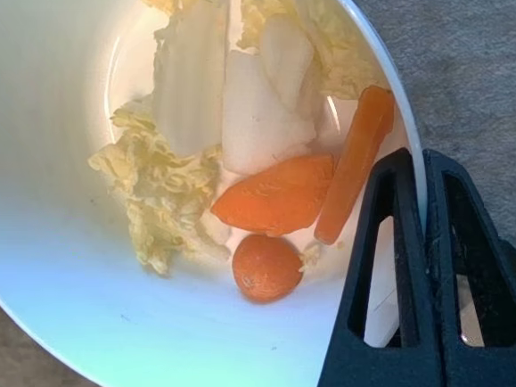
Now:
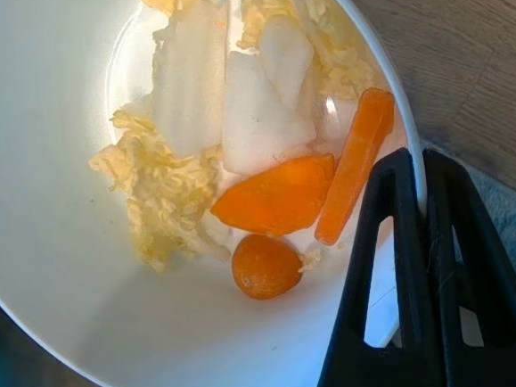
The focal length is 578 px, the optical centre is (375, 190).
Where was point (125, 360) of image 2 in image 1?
moved
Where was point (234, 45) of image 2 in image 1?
moved
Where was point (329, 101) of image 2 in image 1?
moved
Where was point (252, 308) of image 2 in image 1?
moved
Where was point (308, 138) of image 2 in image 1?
moved
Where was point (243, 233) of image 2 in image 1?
moved
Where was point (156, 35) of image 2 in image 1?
moved
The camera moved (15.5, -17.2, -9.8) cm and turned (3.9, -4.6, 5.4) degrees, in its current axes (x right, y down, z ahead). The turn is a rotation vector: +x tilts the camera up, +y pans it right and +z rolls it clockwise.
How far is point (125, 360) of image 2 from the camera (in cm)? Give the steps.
Match in image 1: it moved, so can't triangulate
Depth by eye ≈ 15.0 cm
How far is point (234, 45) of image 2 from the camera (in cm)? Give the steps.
Match in image 1: it moved, so can't triangulate
Depth by eye ≈ 15.2 cm
